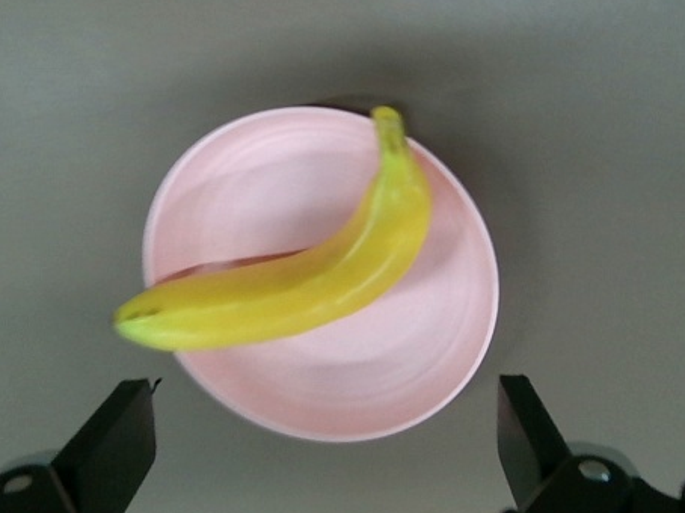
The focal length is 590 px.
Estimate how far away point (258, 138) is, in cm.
32.0
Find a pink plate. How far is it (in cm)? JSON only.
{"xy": [278, 178], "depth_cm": 33.1}
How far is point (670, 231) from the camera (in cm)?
30.9
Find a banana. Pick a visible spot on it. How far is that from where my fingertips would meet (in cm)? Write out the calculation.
Where the fingertips would meet: at (325, 386), depth ≈ 16.4 cm
Banana: at (285, 296), depth ≈ 29.5 cm
Forward = object depth - fingertip depth = 29.5 - 16.4 = 13.1 cm
Right of the fingertips ≈ -2.9 cm
Down from the fingertips ≈ 0.2 cm
Distance = sqrt(forward^2 + right^2 + down^2) = sqrt(13.1^2 + (-2.9)^2 + 0.2^2) = 13.4 cm
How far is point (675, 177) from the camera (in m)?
0.302
